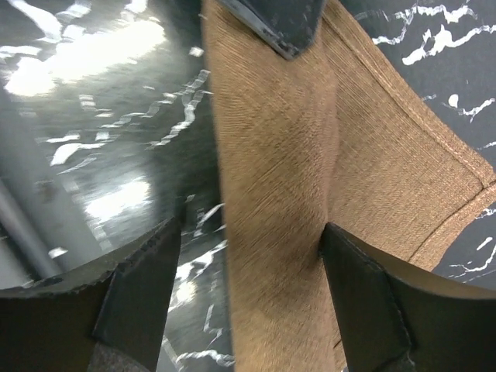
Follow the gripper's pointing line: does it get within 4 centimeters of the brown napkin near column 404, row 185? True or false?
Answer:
False
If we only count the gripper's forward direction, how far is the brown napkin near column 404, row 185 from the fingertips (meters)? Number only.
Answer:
0.026
